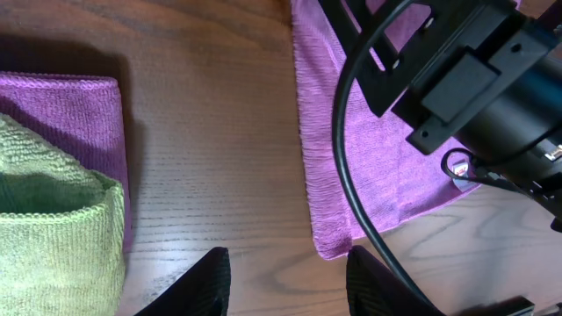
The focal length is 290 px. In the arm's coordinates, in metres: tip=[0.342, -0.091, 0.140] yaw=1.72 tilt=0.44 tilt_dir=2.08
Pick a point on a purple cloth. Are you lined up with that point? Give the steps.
Purple cloth: at (405, 187)
Where the gripper would land: (205, 148)
Gap right in the image: about 0.217 m
Gap up in the image: about -0.066 m
Image right, in the arm's axes = (cos(yaw), sin(yaw)) = (cos(1.72), sin(1.72)) = (-0.149, 0.989)
Image up, in the arm's axes = (-sin(yaw), cos(yaw)) = (-0.989, -0.149)
Move = gap right * image right + gap up * image up = 0.217 * (-0.149, 0.989) + (-0.066) * (-0.989, -0.149) = (0.033, 0.224) m
Goal = tip + move = (0.342, -0.091) + (0.033, 0.224) = (0.375, 0.133) m
Distance to move = sqrt(0.033^2 + 0.224^2) = 0.226 m
Lined up (within 0.02 m)? 0.226 >= 0.02, so no
